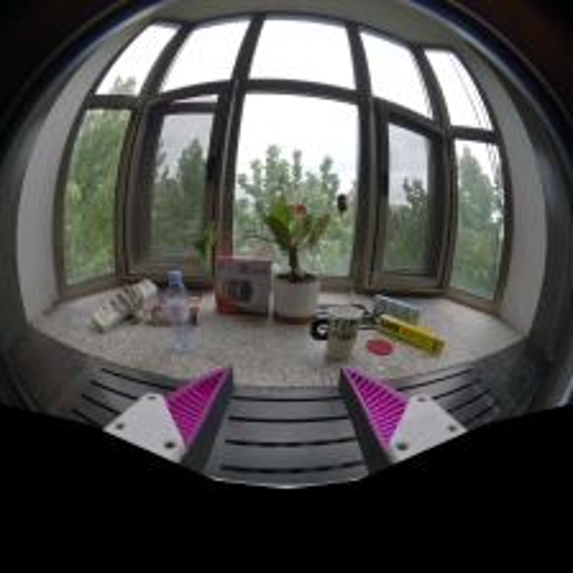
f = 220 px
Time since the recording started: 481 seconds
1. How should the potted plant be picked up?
Hold it by the pot and keep it upright so the leaves and stems aren't damaged.
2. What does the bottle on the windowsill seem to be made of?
Clear plastic
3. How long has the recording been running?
481 seconds
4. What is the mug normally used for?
It is normally used for drinking beverages such as coffee or tea.
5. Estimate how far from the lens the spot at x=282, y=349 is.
Approx. 61.8 centimeters.
